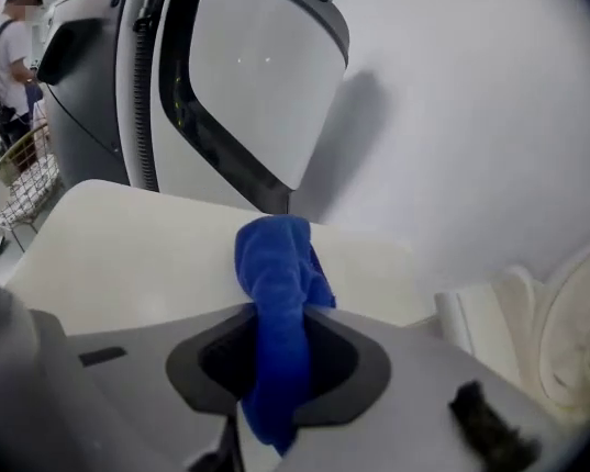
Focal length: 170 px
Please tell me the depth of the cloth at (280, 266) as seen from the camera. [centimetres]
about 9.0 cm

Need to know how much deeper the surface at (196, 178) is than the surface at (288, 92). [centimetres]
about 5.3 cm

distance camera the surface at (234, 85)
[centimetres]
about 17.0 cm

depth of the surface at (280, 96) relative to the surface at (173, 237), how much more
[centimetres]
about 8.0 cm

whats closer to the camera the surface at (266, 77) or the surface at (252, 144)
the surface at (266, 77)

